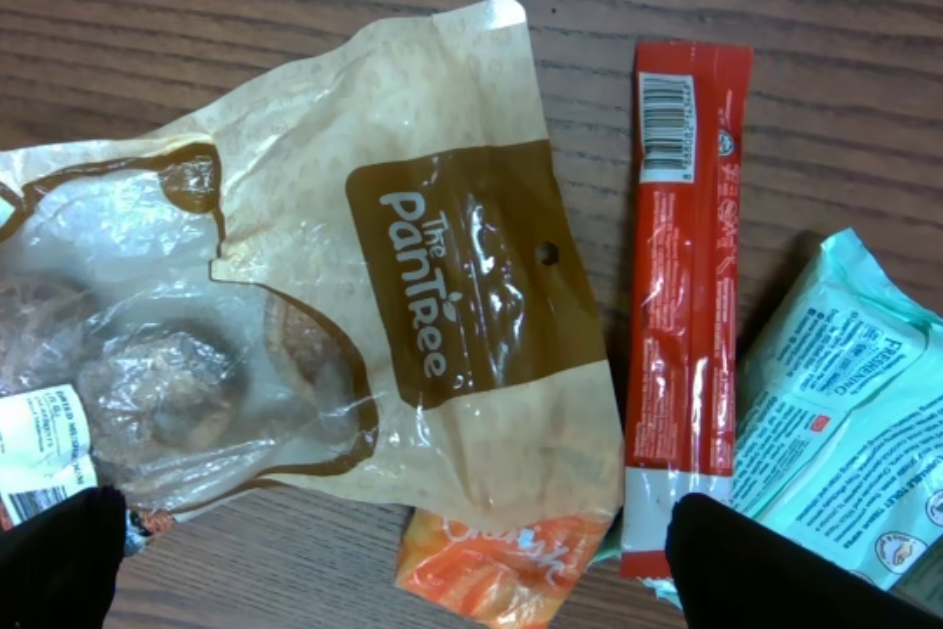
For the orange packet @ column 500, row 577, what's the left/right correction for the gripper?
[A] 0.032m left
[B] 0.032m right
[B]
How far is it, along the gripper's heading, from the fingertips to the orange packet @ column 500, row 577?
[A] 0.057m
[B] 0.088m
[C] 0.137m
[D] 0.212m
[A]
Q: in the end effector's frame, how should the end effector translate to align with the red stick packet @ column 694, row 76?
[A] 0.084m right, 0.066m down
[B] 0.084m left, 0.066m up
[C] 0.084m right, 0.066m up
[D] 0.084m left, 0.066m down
[C]
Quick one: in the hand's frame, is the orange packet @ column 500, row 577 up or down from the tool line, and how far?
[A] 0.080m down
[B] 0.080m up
[A]
